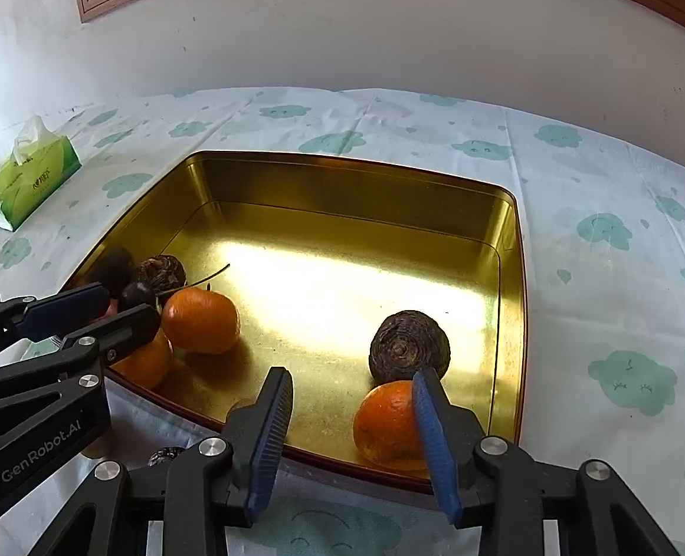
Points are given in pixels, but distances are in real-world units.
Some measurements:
**Question:** What's the as-the-crow-flies distance from pixel x=147, y=180 to pixel x=523, y=359? Tell me briefly.
**Answer:** Straight line: 368 mm.

**Question:** What's the as-the-crow-flies distance from pixel x=498, y=350 to pixel x=495, y=13? Tell me briefly.
**Answer:** Straight line: 513 mm.

**Question:** What's the as-the-crow-flies distance from pixel x=61, y=201 to pixel x=312, y=25? Tell me briefly.
**Answer:** Straight line: 474 mm.

**Question:** Pixel x=495, y=13: less than 900 mm from camera?
**Answer:** Yep

